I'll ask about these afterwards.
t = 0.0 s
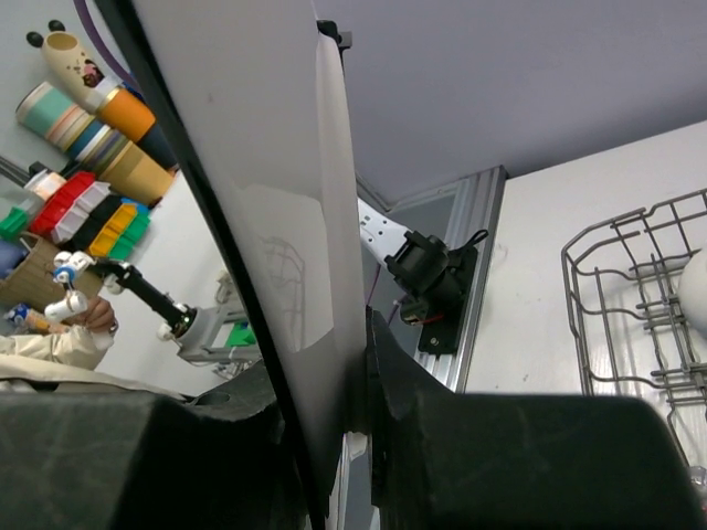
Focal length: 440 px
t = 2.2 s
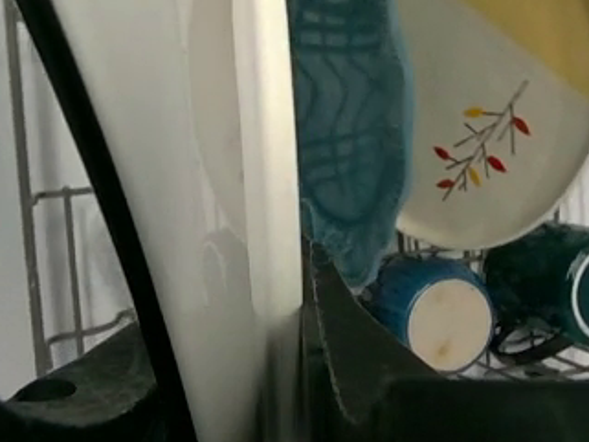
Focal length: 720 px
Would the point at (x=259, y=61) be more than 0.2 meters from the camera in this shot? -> No.
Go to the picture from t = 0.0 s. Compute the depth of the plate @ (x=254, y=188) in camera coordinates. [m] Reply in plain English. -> Maybe 0.06 meters.
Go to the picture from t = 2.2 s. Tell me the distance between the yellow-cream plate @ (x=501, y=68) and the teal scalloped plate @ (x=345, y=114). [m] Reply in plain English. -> The distance is about 0.10 meters.
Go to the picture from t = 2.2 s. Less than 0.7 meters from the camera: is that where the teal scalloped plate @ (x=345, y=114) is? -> Yes.
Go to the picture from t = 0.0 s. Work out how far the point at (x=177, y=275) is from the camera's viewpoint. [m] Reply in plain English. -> Roughly 2.24 meters from the viewpoint.
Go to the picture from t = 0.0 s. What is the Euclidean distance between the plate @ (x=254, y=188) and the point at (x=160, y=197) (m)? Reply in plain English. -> I get 2.64 meters.
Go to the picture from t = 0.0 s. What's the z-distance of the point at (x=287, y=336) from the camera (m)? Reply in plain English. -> It's 0.07 meters away.
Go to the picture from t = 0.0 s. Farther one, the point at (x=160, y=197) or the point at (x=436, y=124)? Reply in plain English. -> The point at (x=160, y=197), it's more distant.
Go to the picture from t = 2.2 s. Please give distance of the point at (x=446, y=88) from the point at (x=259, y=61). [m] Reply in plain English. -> About 0.36 meters apart.
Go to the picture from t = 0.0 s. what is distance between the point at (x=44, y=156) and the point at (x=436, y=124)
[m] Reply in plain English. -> It's about 2.21 meters.
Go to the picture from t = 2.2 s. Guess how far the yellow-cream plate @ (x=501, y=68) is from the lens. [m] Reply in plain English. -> The camera is 0.41 meters from the yellow-cream plate @ (x=501, y=68).
